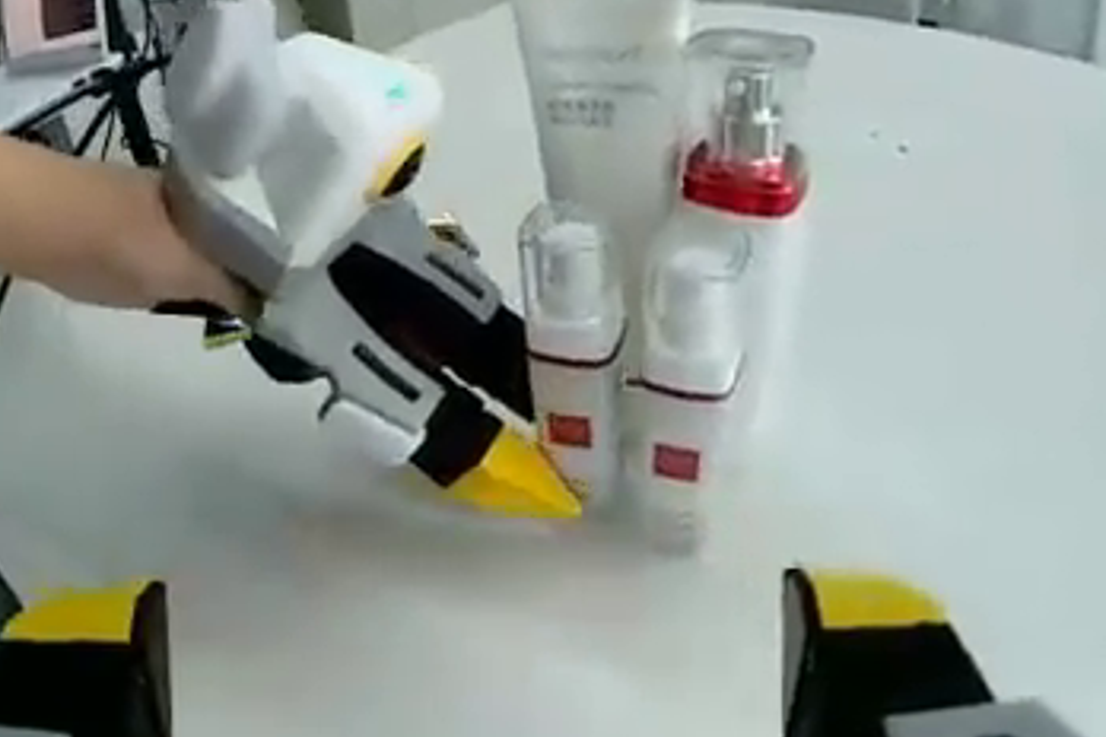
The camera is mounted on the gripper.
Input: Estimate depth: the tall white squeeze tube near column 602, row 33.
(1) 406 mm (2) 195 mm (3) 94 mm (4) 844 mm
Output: (2) 195 mm
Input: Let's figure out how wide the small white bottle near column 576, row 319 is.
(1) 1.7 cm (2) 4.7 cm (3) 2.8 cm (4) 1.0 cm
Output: (3) 2.8 cm
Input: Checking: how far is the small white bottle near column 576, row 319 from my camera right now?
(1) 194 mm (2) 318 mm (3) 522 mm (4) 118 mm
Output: (1) 194 mm
